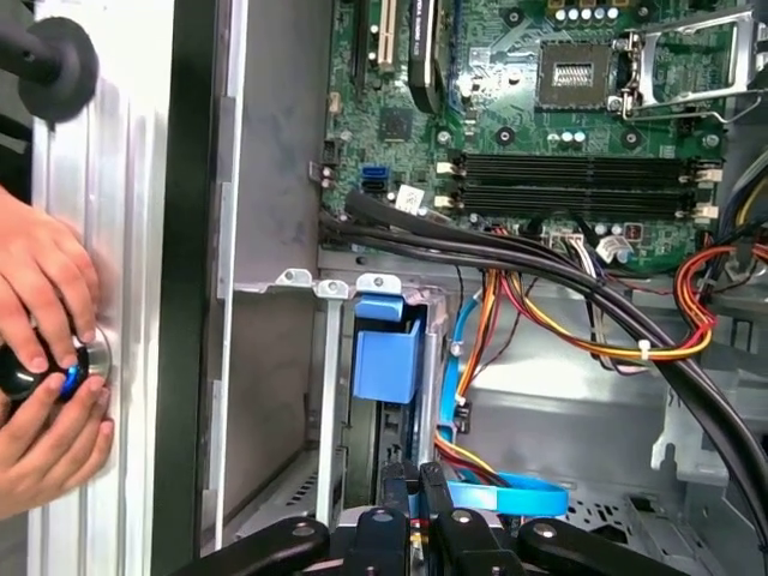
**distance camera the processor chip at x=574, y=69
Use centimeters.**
29.1 cm

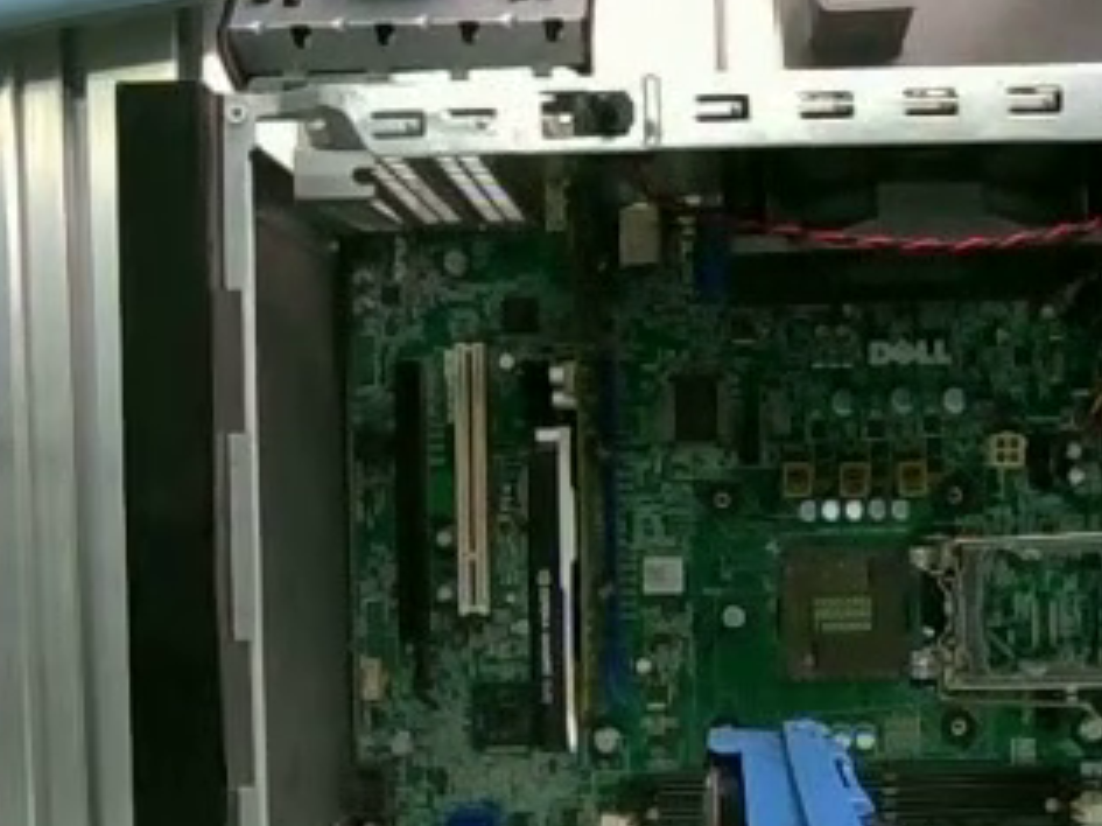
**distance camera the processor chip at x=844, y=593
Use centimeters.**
44.5 cm

